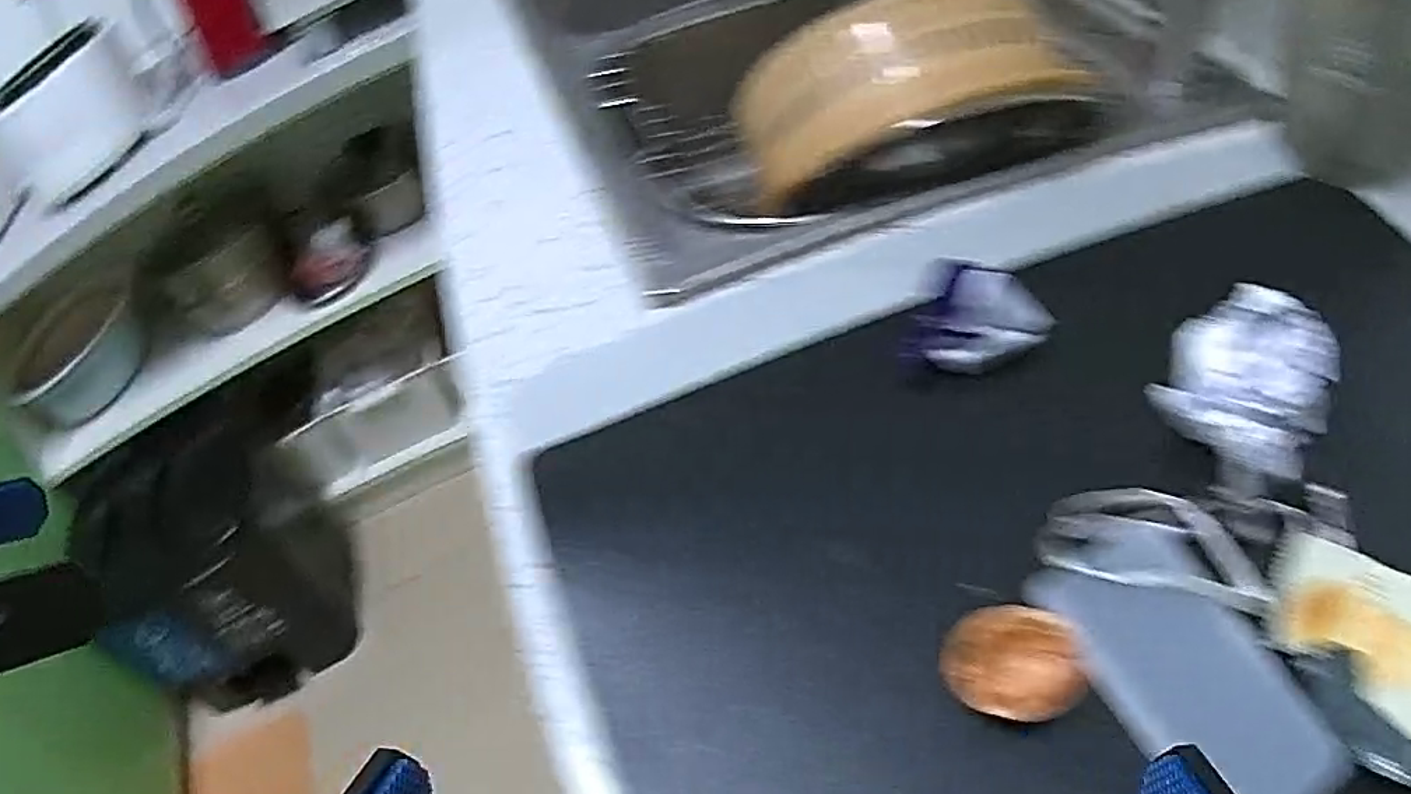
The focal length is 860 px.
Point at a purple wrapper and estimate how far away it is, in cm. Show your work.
Pixel: (978, 333)
Edges: (974, 373), (978, 265)
Span in the image = √((978 − 974)² + (373 − 265)²) = 108 px
Real span ≈ 4.1 cm
Distance = focal length × real span ÷ span in the image = 860 × 4.1 ÷ 108 = 32.6 cm
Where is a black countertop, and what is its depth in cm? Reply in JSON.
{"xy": [810, 696], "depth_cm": 26.6}
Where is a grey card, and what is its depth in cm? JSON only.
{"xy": [1201, 682], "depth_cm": 24.2}
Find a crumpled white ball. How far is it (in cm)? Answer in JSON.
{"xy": [1257, 368], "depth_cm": 26.3}
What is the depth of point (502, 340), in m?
0.382
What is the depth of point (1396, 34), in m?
0.289
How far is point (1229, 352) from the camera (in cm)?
27.3
